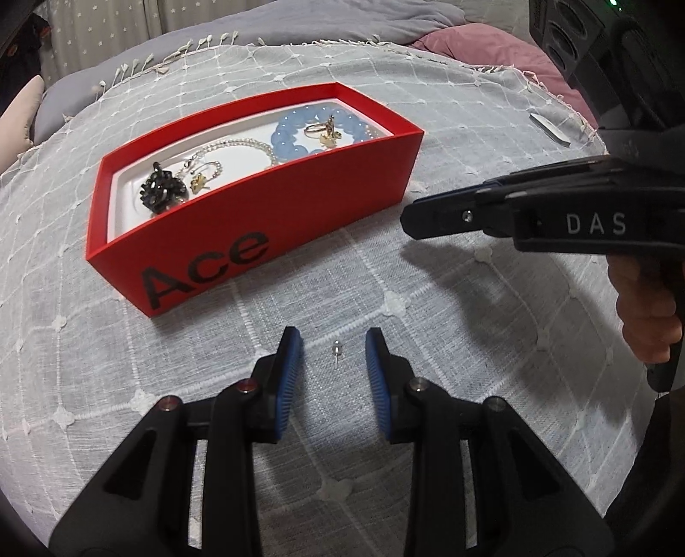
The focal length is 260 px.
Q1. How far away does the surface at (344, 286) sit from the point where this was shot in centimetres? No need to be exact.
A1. 14 cm

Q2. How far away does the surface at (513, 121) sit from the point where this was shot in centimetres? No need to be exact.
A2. 31 cm

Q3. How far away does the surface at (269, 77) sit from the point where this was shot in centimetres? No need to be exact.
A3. 31 cm

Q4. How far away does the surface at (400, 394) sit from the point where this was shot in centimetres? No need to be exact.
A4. 8 cm

